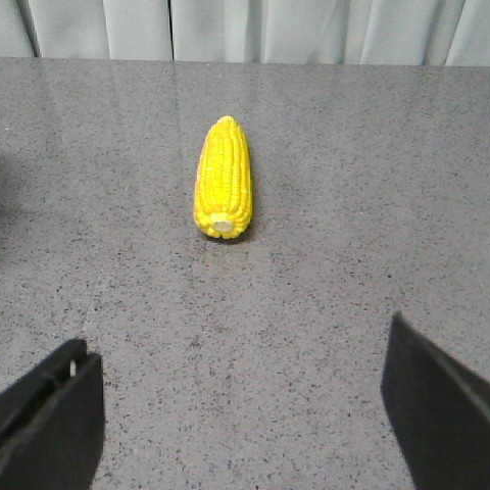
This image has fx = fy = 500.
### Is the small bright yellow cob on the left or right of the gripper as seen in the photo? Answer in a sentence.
The lateral correction needed for the small bright yellow cob is to the left.

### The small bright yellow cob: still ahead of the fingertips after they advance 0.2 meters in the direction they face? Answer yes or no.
yes

